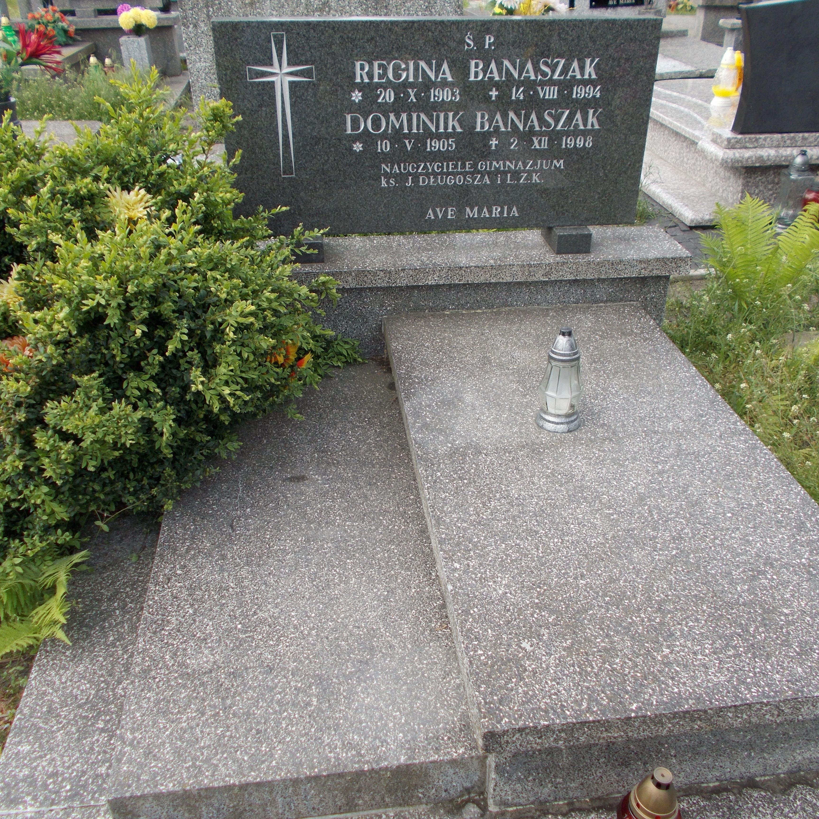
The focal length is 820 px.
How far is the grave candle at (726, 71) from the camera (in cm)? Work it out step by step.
Edge pixels: (727, 47), (726, 95)
Real size ~ 30.6 cm
Size in pixels = sqrt((727 - 726)**2 + (95 - 47)**2) = 48 px
Depth = focal length * real size / size in pixels = 820 * 30.6 / 48 = 522.8 cm
